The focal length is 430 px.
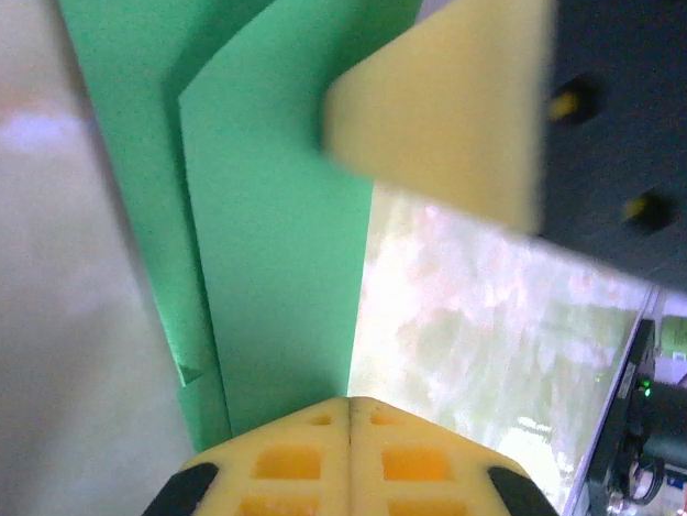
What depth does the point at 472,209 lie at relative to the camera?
0.199ft

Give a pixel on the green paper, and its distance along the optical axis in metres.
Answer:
[279, 246], 0.078 metres

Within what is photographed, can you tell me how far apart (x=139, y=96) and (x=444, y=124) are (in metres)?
0.043

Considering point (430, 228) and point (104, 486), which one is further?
point (430, 228)

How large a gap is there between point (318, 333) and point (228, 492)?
36 mm

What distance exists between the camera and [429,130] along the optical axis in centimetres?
6.3

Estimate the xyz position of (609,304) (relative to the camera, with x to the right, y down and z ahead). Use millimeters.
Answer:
(190, 33, 305)

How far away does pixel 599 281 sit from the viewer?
0.278m

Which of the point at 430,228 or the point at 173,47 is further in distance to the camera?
the point at 430,228

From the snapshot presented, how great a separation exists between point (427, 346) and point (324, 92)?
0.078 m

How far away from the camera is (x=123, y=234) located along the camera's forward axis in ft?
0.207

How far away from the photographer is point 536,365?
19.9 centimetres

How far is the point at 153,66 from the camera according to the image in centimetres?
6.1

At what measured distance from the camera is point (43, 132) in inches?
2.16

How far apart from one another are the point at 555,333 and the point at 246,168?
19.6cm

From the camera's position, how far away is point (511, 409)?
0.180 metres

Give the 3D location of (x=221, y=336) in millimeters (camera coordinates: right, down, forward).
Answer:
(-21, 13, 73)

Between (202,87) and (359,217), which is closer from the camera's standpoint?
(202,87)
